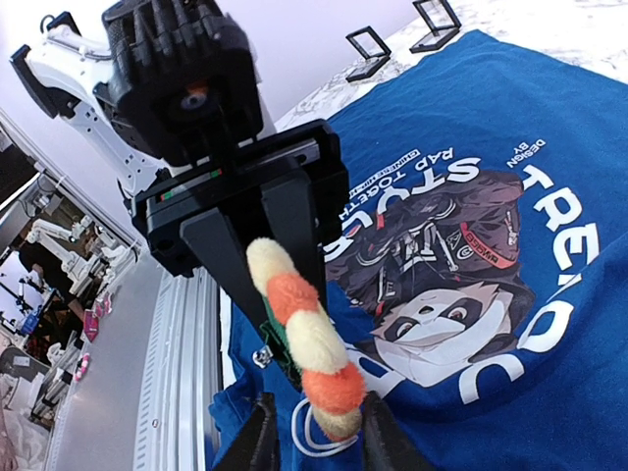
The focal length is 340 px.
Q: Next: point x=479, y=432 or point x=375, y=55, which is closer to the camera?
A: point x=479, y=432
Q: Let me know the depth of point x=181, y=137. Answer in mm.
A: 88 mm
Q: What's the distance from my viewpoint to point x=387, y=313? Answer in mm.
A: 201 mm
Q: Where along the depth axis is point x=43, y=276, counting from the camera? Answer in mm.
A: 2741 mm
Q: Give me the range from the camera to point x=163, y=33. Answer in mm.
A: 60 mm
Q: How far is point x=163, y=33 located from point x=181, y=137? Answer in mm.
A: 33 mm
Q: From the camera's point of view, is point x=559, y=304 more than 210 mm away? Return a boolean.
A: false
